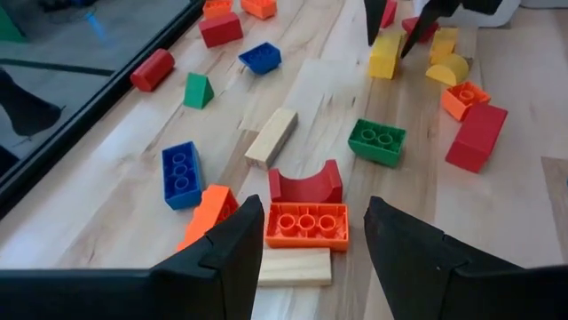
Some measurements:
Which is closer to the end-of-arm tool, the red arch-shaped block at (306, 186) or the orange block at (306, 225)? orange block
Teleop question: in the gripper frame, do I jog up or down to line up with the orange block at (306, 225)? down
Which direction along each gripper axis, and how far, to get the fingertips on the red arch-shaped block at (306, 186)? 0.008 m to the right; 0.054 m down; 0.143 m forward
